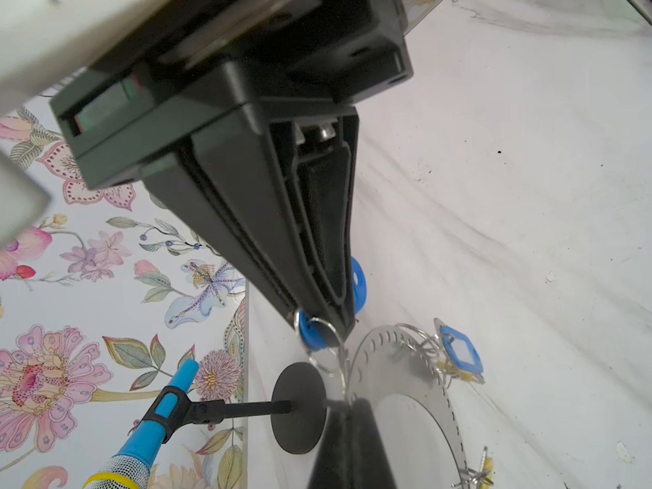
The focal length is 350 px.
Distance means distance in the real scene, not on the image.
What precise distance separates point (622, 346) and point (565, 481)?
11.5cm

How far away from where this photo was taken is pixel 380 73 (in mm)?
109

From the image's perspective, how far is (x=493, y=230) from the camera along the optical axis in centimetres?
38.1

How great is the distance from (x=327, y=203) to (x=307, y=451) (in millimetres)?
464

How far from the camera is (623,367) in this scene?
0.275 metres

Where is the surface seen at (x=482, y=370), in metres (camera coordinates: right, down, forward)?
(0.162, 0.120, 0.356)

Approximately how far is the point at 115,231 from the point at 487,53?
674 mm

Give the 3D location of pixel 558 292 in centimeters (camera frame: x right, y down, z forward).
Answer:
(22.3, 4.2, 32.0)

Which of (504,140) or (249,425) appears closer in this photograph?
(504,140)

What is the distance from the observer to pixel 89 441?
0.533 m

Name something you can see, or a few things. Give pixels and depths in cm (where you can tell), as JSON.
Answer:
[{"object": "blue-tagged key", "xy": [308, 336], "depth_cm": 11.7}, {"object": "yellow tag", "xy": [484, 478], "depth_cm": 33.4}, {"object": "keyring", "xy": [460, 349]}]

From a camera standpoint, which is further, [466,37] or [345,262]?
[466,37]

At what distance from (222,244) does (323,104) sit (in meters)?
0.051

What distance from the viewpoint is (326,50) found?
0.089 metres

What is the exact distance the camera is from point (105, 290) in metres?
0.617

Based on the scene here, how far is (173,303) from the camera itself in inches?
27.09

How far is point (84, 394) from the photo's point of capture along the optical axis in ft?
1.798

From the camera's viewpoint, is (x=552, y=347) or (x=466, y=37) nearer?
(x=552, y=347)
